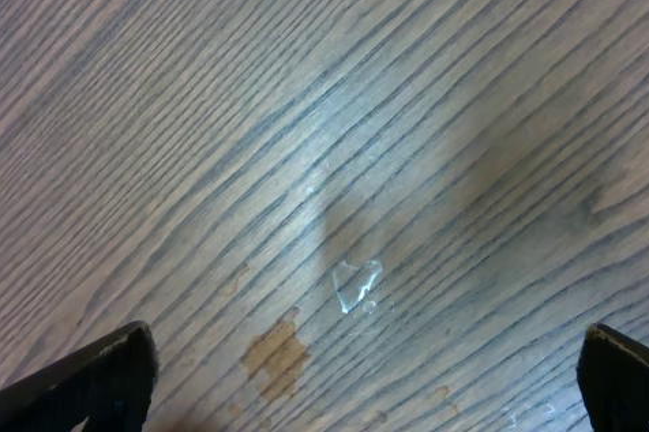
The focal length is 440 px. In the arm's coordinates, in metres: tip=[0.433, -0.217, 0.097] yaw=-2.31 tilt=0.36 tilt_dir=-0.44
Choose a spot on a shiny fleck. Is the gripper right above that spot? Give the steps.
Shiny fleck: pixel (359, 281)
Where the gripper would land: (391, 244)
Offset right in the picture ≈ -0.014 m
Offset up in the picture ≈ -0.017 m
Picture right, in the arm's axes = (cos(yaw), sin(yaw)) = (cos(-2.31), sin(-2.31)) = (-0.674, -0.739)
Picture up, in the arm's axes = (-sin(yaw), cos(yaw)) = (0.739, -0.674)
Move = offset right · picture right + offset up · picture up = -0.014 · (-0.674, -0.739) + (-0.017) · (0.739, -0.674) = (-0.003, 0.022) m
Target = tip + move = (0.433, -0.217) + (-0.003, 0.022) = (0.430, -0.195) m
Distance to move = √((-0.003)² + 0.022²) = 0.022 m
Lined up (within 0.02 m)? 0.022 ≥ 0.02, so no
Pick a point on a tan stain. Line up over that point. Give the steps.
Tan stain: pixel (274, 353)
Where the gripper would land: (391, 244)
Offset right in the picture ≈ -0.054 m
Offset up in the picture ≈ -0.055 m
Picture right, in the arm's axes = (cos(yaw), sin(yaw)) = (cos(-2.31), sin(-2.31)) = (-0.674, -0.739)
Picture up, in the arm's axes = (-sin(yaw), cos(yaw)) = (0.739, -0.674)
Move = offset right · picture right + offset up · picture up = -0.054 · (-0.674, -0.739) + (-0.055) · (0.739, -0.674) = (-0.004, 0.077) m
Target = tip + move = (0.433, -0.217) + (-0.004, 0.077) = (0.429, -0.140) m
Distance to move = √((-0.004)² + 0.077²) = 0.077 m
Lined up before moving (within 0.02 m)? 0.077 ≥ 0.02, so no
